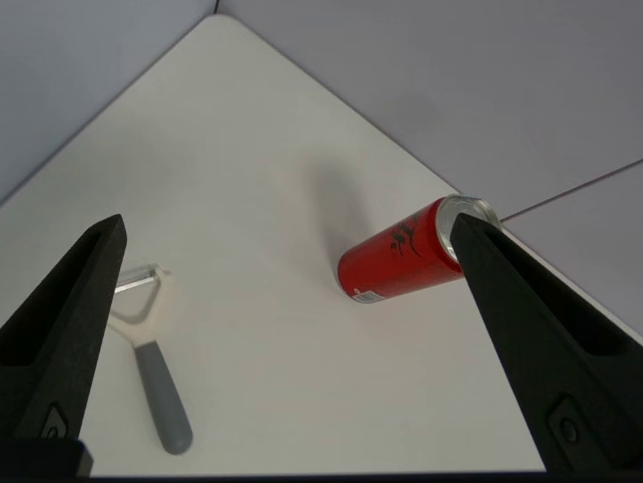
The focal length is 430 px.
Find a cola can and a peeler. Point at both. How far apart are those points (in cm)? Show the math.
Cola can: at (410, 251), depth ≈ 31.1 cm
Peeler: at (148, 349), depth ≈ 33.7 cm
Difference across the image ≈ 21.0 cm
Depth difference = 33.7 − 31.1 = 2.6 cm
Distance = √(difference across the image² + depth difference²) = √(21.0² + 2.6²) = 21.2 cm
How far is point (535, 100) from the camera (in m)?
0.367
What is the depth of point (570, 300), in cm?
8.6
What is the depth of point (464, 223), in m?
0.115
